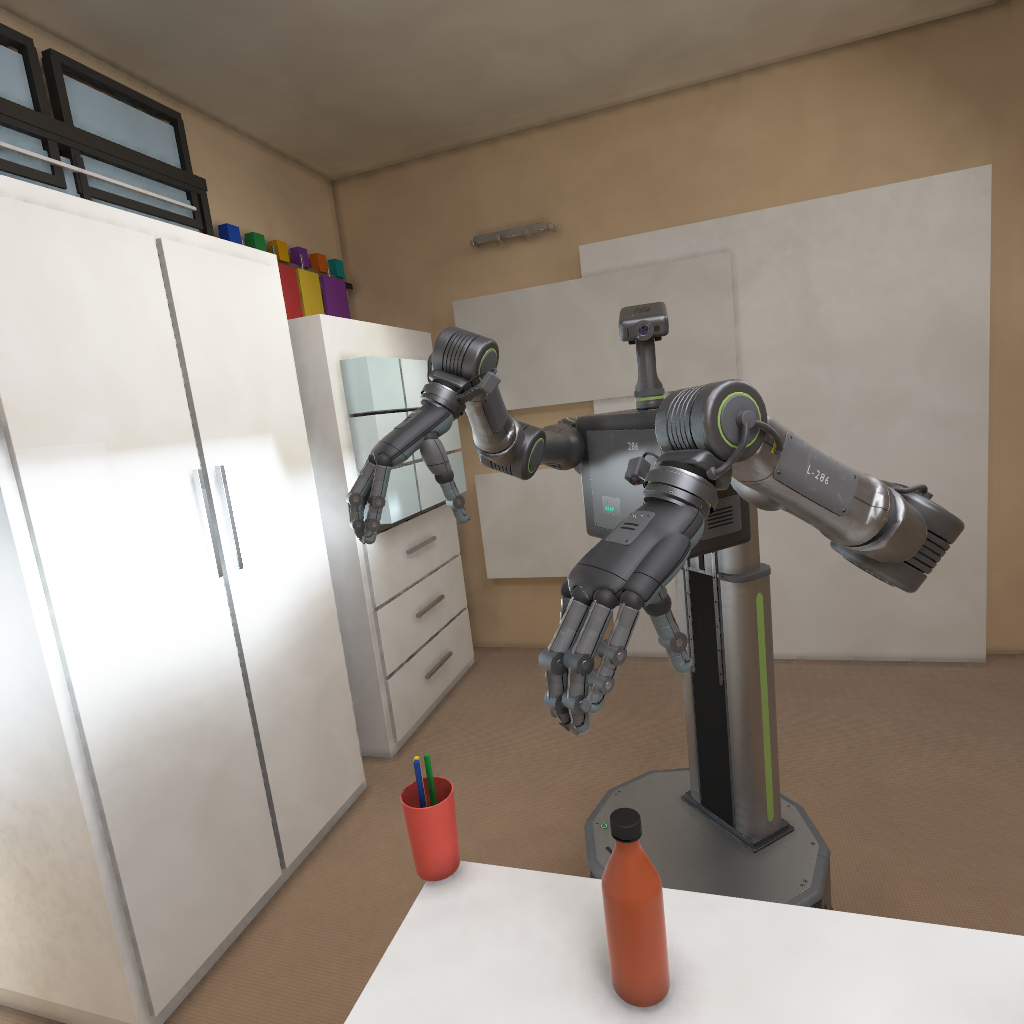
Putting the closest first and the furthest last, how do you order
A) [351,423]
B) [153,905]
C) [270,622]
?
[153,905], [270,622], [351,423]

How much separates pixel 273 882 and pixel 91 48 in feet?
8.936

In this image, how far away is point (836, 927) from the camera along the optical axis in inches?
26.66

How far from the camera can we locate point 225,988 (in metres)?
1.582

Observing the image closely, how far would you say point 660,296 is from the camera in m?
2.882

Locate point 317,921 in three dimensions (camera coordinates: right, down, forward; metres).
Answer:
(-0.552, 1.161, 1.763)

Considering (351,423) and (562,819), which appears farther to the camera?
(351,423)

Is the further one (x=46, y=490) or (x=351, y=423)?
(x=351, y=423)

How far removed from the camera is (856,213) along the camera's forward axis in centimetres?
259.8

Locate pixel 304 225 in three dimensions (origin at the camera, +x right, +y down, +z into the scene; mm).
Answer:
(-1046, -1444, 3134)

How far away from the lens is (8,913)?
4.980 feet

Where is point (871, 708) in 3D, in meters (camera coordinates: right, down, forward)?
(1.457, 0.796, 2.519)

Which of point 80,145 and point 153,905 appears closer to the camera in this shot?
point 153,905

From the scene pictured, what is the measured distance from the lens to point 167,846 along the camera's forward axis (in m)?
1.524

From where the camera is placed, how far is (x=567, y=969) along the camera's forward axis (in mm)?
665

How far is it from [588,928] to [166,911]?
4.328 feet

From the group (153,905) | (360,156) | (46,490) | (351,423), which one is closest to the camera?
(46,490)

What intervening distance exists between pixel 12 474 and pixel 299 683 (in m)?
1.045

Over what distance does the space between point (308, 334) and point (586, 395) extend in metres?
1.364

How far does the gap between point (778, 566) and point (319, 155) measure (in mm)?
2990

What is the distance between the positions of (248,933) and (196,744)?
598 mm

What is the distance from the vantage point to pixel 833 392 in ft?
9.032

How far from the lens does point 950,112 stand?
2516 mm
